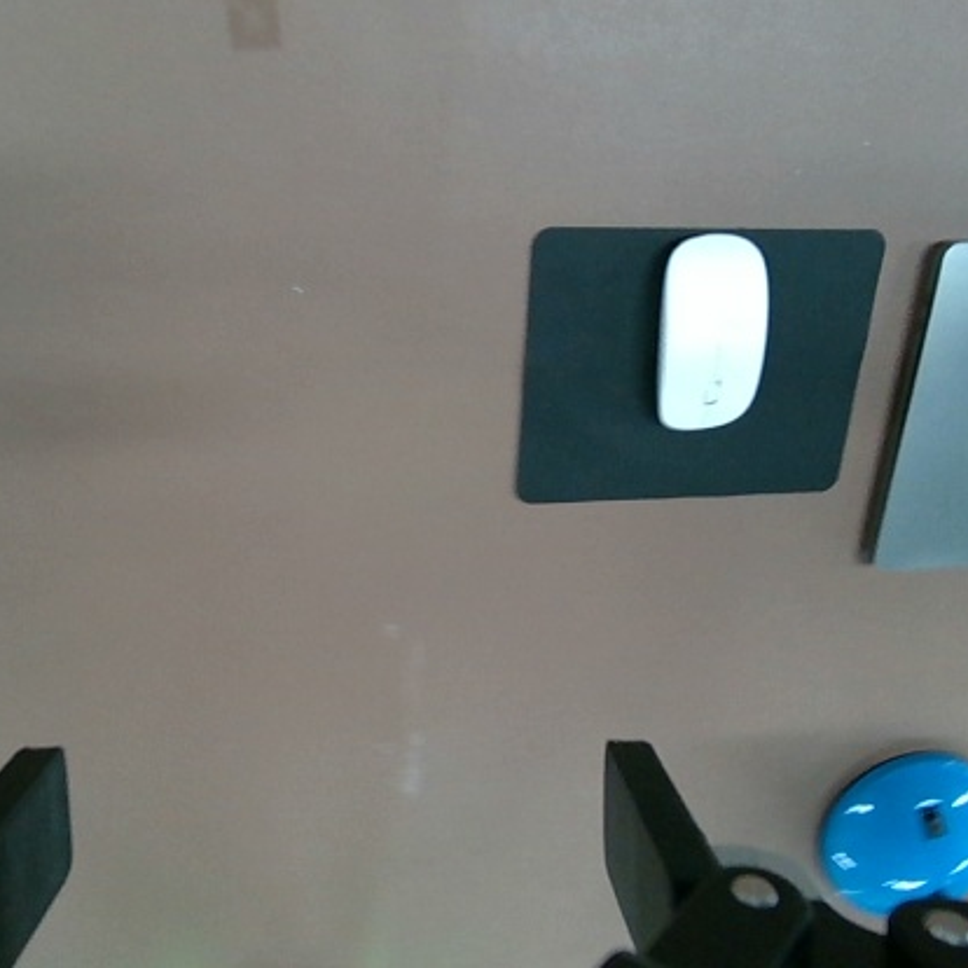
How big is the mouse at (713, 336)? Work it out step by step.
Physical size ≈ 10.8 cm
Opposite edges: (713, 234), (713, 426)
Size in the image = 426 - 234 = 192 px
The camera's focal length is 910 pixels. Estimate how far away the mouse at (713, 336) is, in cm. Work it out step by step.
Depth = focal length * physical size / size in the image = 910 * 10.8 / 192 = 51.2 cm
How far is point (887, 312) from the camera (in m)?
0.52
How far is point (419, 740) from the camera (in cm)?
58.2
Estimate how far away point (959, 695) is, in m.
0.63
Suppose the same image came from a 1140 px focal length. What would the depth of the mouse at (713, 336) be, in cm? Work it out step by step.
Depth = focal length * physical size / size in the image = 1140 * 10.8 / 192 = 64.1 cm
